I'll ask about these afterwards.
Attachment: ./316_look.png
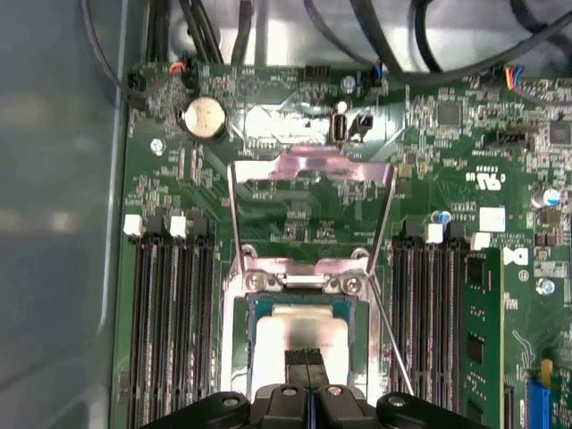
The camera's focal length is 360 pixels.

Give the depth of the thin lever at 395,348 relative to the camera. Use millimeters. 169 millimetres.
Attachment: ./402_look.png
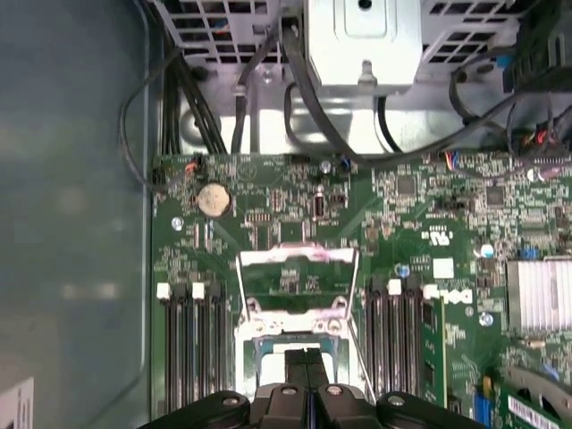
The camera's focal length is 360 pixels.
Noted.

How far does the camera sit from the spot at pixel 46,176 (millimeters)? 127 millimetres.
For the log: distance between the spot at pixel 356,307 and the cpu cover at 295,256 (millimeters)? 50 millimetres.
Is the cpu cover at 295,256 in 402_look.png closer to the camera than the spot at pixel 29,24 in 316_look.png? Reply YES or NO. NO.
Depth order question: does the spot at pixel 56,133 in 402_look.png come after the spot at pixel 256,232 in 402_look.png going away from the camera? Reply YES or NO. NO.
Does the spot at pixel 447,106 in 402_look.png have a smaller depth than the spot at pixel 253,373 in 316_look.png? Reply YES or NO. NO.
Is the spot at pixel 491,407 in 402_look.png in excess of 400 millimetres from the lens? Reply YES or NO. NO.
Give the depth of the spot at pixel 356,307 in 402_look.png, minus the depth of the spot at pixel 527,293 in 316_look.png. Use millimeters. 48 millimetres.
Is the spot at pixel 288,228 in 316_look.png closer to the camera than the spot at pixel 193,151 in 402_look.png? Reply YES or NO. YES.
